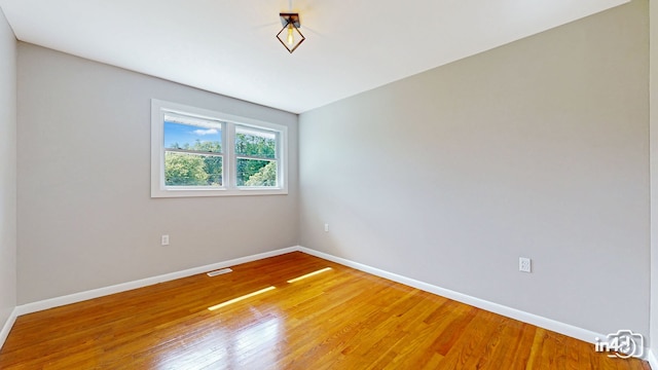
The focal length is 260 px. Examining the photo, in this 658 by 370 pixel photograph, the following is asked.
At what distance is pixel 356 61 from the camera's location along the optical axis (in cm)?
258

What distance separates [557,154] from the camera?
2021mm

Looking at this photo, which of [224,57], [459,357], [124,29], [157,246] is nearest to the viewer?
[459,357]

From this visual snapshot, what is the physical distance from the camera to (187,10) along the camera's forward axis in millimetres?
1846

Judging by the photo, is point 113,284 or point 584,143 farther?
point 113,284

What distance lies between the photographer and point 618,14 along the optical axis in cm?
178

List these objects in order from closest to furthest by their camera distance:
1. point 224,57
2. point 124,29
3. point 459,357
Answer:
point 459,357, point 124,29, point 224,57

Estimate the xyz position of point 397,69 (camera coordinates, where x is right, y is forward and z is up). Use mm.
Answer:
(730, 2760, 1236)

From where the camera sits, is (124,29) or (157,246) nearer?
(124,29)

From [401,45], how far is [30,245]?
3741 mm

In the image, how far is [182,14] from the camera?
1889 millimetres

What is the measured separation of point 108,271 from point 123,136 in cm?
143

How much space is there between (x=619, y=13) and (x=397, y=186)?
212cm

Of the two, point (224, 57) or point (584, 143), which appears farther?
point (224, 57)

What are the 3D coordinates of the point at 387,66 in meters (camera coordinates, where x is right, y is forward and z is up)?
(0.60, 2.69, 1.24)

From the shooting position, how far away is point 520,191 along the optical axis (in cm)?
220

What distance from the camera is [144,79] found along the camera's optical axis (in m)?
2.89

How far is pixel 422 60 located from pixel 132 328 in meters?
3.48

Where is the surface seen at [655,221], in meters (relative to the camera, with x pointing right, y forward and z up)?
(2.05, 1.62, -0.23)

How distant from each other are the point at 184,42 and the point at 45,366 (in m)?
2.51

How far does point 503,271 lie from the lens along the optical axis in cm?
229

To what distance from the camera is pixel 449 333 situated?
6.60 ft

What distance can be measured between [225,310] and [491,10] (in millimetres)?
3225
